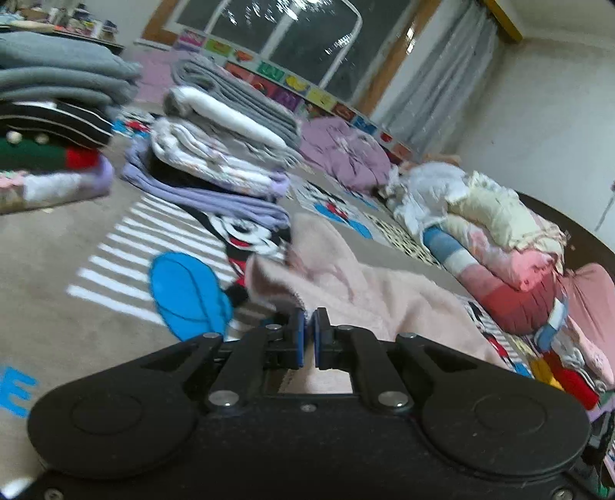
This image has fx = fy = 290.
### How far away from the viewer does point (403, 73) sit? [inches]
61.8 in

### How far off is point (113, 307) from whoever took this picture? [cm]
17.4 cm

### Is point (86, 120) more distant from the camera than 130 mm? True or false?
true

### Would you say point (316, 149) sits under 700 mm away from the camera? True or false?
false

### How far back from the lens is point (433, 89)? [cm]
160.0 cm

